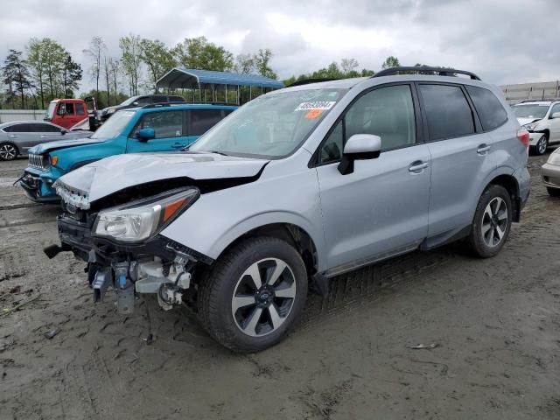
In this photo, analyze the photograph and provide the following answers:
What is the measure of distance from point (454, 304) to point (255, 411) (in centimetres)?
204

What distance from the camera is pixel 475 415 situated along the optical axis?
234 centimetres

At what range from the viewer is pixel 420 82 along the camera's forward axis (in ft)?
12.9

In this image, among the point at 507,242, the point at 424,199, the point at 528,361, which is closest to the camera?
the point at 528,361

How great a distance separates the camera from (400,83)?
3.77 metres

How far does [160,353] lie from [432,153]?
273 cm

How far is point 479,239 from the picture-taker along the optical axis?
446 cm

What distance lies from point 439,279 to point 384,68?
204 cm

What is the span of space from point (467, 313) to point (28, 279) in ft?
13.6

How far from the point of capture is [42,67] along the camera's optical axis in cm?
4950

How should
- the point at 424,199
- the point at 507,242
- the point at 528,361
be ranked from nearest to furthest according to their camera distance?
the point at 528,361
the point at 424,199
the point at 507,242

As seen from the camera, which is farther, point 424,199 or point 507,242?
point 507,242

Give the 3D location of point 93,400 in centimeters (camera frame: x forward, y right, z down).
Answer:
(252, -108, 110)

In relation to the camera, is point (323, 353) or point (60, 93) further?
point (60, 93)

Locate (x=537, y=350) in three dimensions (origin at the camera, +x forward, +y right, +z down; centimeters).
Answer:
(295, 175, 95)

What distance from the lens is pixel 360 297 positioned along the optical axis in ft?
12.5

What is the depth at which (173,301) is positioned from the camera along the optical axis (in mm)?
2625

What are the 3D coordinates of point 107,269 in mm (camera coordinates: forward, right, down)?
(2723, -1083, 376)

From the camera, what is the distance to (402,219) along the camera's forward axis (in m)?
3.60

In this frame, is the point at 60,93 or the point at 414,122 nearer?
the point at 414,122

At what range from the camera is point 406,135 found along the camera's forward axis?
3.71 m

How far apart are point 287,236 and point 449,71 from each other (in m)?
2.59

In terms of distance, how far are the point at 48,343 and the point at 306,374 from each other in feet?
6.19
